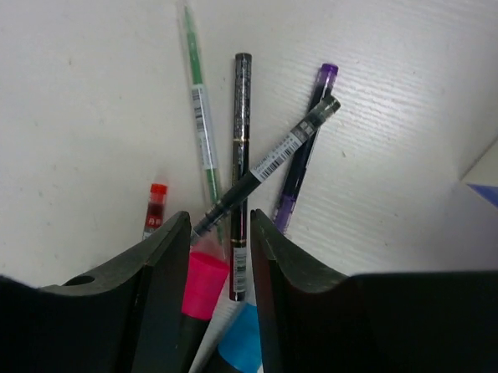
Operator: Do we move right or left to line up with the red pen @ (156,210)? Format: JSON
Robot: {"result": "left"}
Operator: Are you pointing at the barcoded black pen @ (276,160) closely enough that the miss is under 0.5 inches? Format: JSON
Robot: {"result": false}
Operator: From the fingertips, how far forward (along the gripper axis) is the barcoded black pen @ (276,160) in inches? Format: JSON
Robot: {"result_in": 1.5}
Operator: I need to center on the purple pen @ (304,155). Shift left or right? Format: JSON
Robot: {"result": "right"}
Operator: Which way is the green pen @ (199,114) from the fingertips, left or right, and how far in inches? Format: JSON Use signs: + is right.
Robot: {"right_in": -0.5}
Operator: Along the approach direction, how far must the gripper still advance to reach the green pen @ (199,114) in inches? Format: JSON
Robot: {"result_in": 2.7}
